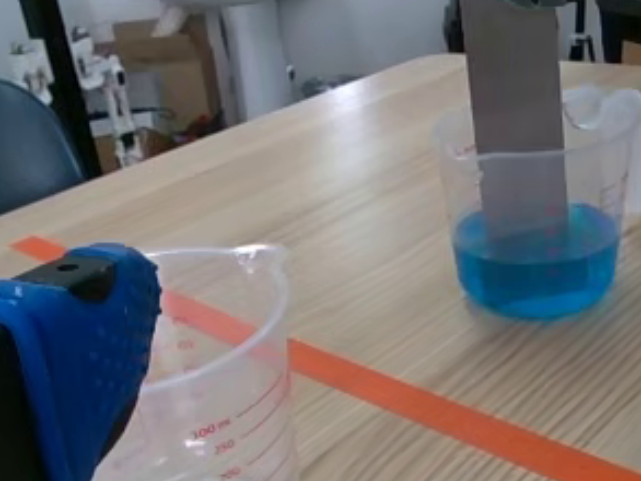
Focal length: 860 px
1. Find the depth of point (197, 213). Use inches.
23.3 inches
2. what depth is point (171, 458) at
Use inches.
9.2 inches
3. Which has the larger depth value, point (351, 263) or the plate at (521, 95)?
point (351, 263)
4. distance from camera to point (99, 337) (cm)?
11.0 centimeters
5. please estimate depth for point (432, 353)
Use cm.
38.5 centimeters
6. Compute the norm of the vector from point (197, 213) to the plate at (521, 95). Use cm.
27.9 centimeters
